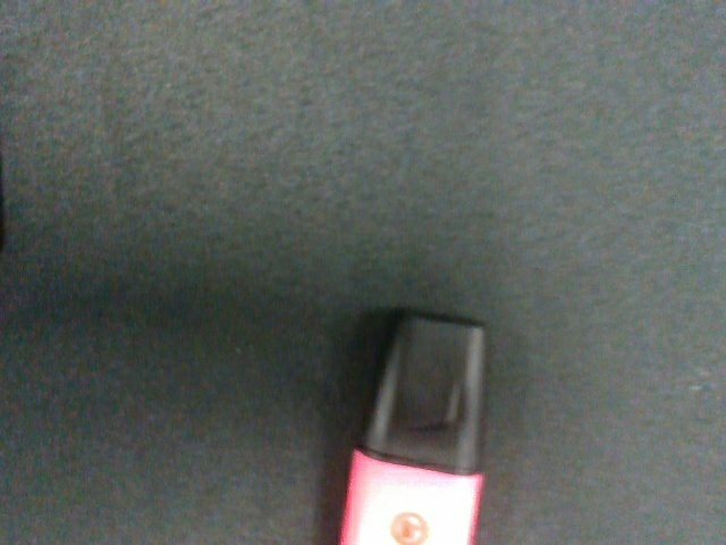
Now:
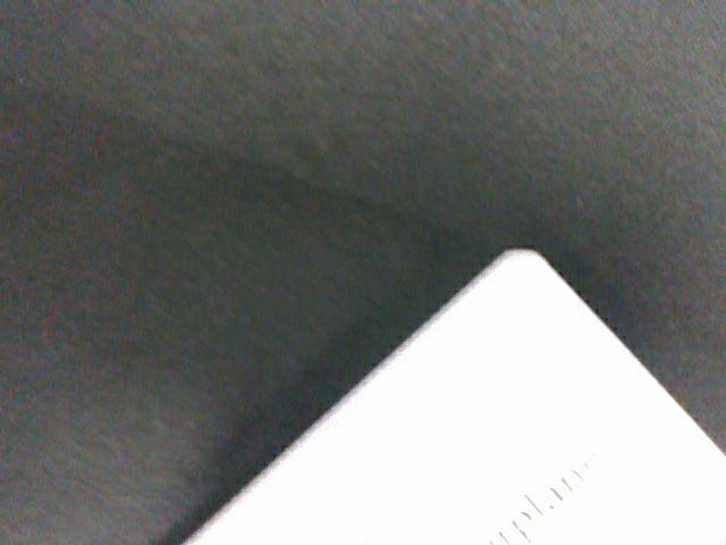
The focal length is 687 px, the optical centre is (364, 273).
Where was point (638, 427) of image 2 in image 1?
out of view
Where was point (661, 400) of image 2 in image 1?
out of view
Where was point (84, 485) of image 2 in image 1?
out of view
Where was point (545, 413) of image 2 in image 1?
out of view
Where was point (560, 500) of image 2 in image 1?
out of view
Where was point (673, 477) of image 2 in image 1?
out of view
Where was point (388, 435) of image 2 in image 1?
out of view
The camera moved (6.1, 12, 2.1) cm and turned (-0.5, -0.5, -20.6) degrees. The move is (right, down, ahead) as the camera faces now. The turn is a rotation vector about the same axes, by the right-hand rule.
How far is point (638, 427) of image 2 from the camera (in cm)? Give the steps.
In image 1: out of view, so can't triangulate
Estimated depth ≈ 12.1 cm
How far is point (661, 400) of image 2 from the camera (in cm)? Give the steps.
In image 1: out of view, so can't triangulate
Estimated depth ≈ 12.1 cm
